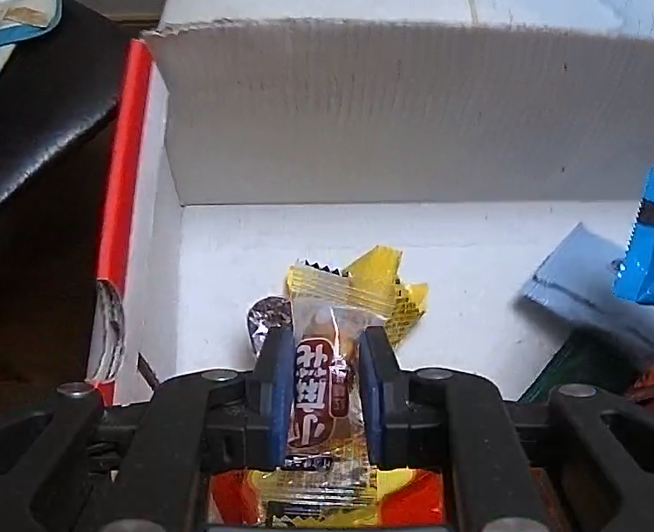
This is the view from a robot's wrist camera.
line length the surface at (x=380, y=238) to the surface at (x=127, y=235) - 14.3 cm
the surface at (x=221, y=0) distance from viewpoint - 36.6 cm
more remote of the surface at (x=127, y=235) and the surface at (x=519, y=135) - the surface at (x=519, y=135)
